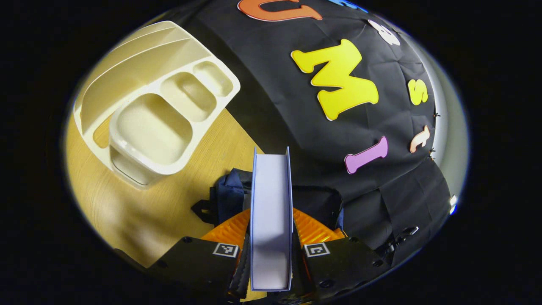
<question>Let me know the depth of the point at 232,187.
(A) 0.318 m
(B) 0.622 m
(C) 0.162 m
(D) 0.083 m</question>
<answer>(A) 0.318 m</answer>
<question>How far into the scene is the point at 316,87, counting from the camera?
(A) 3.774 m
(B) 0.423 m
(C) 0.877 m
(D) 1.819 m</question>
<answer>(B) 0.423 m</answer>
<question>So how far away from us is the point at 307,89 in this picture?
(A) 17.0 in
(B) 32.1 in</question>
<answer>(A) 17.0 in</answer>
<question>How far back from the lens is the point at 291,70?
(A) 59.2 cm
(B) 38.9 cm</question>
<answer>(B) 38.9 cm</answer>
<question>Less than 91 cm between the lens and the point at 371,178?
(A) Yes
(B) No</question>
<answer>(A) Yes</answer>
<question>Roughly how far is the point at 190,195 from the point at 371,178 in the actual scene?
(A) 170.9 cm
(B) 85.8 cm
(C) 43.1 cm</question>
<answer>(B) 85.8 cm</answer>
